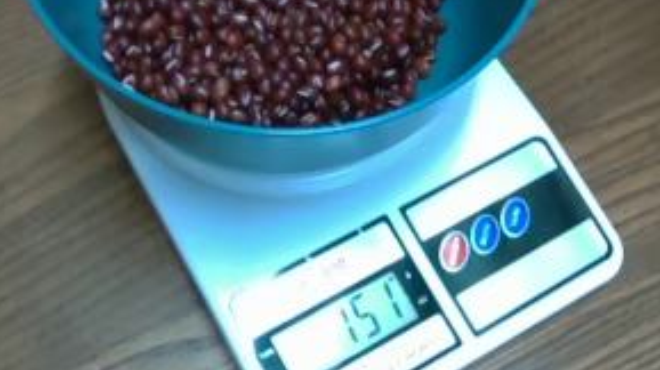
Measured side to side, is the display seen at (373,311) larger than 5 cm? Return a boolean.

false

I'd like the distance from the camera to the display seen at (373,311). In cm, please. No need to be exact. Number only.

27

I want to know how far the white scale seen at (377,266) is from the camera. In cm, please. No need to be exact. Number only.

27

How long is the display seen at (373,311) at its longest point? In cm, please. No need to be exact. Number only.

5

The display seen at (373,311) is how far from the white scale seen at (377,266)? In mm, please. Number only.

17

